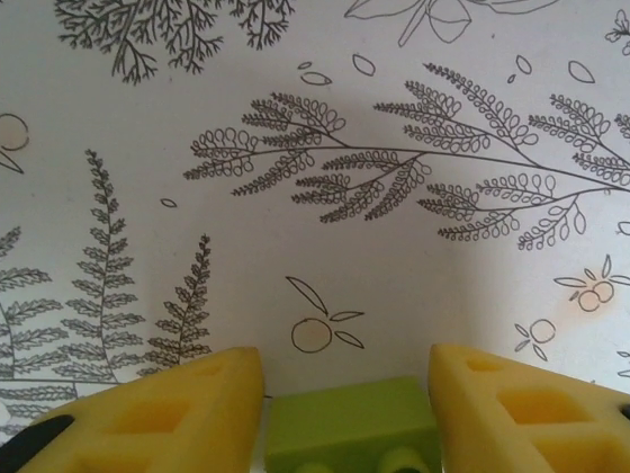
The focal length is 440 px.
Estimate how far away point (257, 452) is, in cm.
9.5
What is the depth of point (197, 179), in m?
0.090
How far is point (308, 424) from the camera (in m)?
0.086
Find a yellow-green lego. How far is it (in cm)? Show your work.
Pixel: (368, 427)
Edge pixels: (269, 425), (435, 425)
Size in pixels = 435 - 269 = 166 px
True size ≈ 3.2 cm
Depth = focal length · true size / size in pixels = 440 · 3.2 / 166 = 8.5 cm
